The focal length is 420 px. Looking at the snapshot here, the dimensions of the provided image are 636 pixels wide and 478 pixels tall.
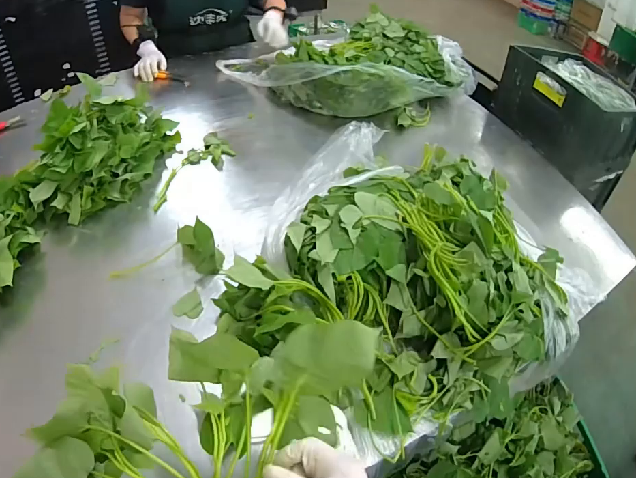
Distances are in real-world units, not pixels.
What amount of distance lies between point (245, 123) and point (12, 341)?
2.759 feet

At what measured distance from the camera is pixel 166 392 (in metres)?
0.544

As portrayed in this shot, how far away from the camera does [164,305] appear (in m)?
0.623

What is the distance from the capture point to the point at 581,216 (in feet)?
3.116

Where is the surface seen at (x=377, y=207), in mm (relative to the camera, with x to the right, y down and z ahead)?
(94, -50, 658)

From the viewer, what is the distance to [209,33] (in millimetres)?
1268

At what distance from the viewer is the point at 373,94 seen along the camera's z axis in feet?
3.213

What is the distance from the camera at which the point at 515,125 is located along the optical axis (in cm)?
123.9

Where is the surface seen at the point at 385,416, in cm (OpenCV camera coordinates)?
(10.0, 23.4, 52.8)

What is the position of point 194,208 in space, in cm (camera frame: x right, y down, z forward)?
(-118.8, -30.8, 395.5)

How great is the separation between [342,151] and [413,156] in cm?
30.3

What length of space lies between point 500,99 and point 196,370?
52.85 inches

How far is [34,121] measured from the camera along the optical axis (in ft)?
3.190

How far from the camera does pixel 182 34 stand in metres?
1.221

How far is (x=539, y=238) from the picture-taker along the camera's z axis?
833 millimetres
